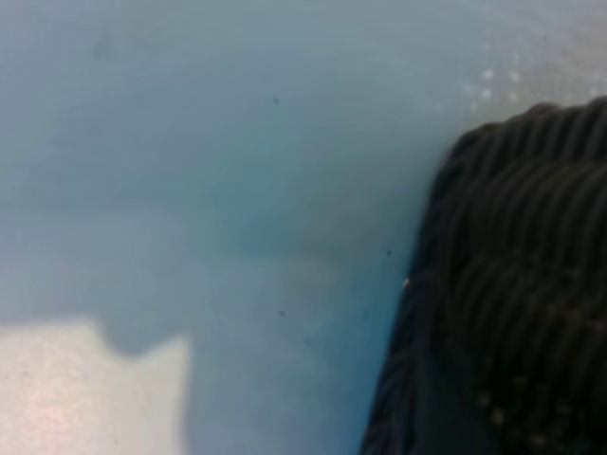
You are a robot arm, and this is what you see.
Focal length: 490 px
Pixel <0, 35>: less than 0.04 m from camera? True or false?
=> False.
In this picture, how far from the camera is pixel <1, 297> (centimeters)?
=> 8.9 cm.
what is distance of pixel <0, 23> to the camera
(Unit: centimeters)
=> 8.9 cm.
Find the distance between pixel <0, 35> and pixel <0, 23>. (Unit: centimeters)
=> 0.2 cm.
